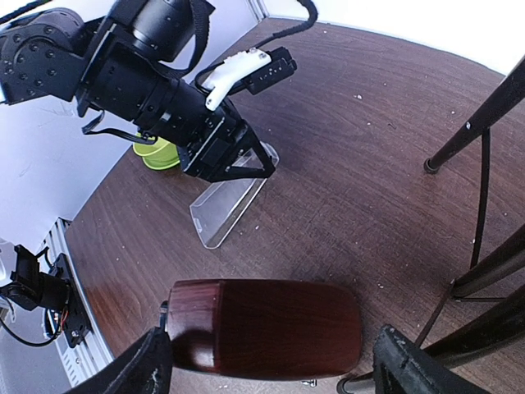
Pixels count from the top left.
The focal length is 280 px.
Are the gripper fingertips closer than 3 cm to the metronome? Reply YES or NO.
YES
